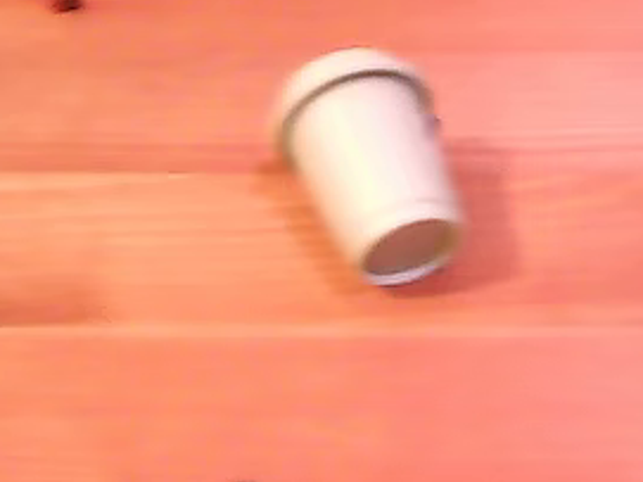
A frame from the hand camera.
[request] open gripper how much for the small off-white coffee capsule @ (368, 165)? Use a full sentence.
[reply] The small off-white coffee capsule @ (368, 165) is approximately 2.9 cm in width.
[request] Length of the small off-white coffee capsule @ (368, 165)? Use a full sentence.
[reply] The span of the small off-white coffee capsule @ (368, 165) along its longest direction is 5.0 cm.
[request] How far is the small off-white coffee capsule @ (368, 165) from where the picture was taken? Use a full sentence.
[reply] Seen from the camera, the small off-white coffee capsule @ (368, 165) lies at a depth of 21.6 cm.
